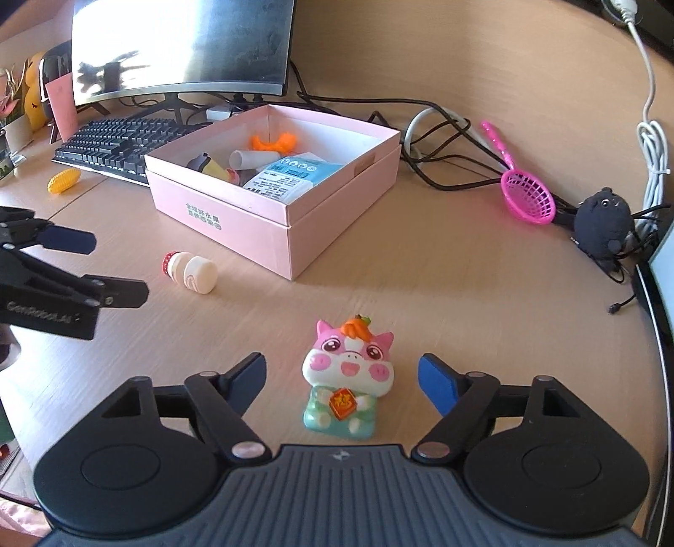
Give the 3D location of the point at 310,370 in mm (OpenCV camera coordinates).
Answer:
(-17, 44, 162)

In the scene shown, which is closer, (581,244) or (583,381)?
(583,381)

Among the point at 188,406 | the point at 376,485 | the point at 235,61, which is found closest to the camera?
the point at 376,485

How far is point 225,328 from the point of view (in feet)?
0.685

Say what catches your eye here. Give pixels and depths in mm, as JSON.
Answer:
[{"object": "box", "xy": [295, 236], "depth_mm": 217}, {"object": "pig toy", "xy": [350, 379], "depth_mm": 156}]

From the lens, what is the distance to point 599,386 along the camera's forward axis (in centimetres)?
18.9

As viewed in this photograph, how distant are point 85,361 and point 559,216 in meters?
0.525

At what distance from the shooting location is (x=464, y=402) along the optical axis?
0.246ft

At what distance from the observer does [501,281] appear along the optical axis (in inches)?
10.33

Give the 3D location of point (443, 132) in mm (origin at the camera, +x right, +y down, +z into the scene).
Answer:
(144, -220, 394)

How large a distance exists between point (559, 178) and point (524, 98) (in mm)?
121

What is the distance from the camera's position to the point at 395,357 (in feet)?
0.672

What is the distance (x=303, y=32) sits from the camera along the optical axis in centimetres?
37.7

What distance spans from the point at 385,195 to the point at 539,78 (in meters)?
0.269

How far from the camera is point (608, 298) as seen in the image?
0.856 ft

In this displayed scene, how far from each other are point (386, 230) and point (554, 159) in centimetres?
27.6

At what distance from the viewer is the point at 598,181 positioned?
1.007ft

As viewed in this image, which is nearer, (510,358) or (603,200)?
(510,358)
